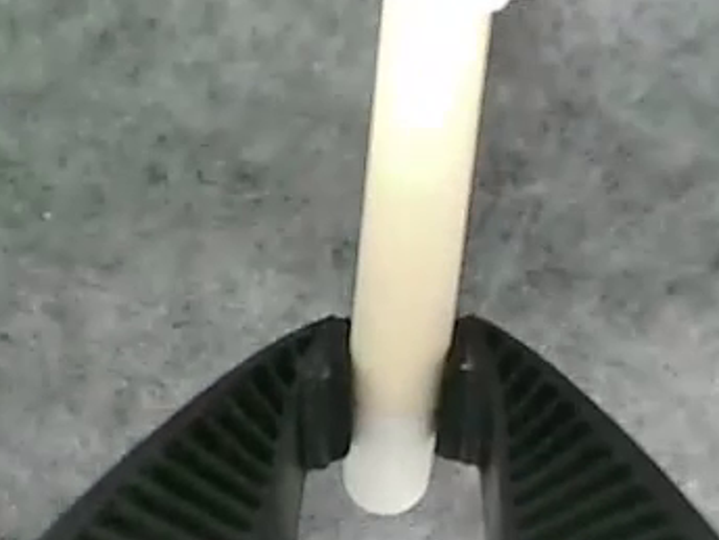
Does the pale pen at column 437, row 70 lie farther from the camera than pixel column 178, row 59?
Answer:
no
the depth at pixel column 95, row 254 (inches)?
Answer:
5.7 inches
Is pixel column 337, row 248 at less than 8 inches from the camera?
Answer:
yes
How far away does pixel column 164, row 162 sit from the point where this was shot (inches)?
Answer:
5.4 inches
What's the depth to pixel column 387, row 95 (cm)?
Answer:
11.0 centimeters
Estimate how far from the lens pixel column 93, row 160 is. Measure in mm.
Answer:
139 millimeters
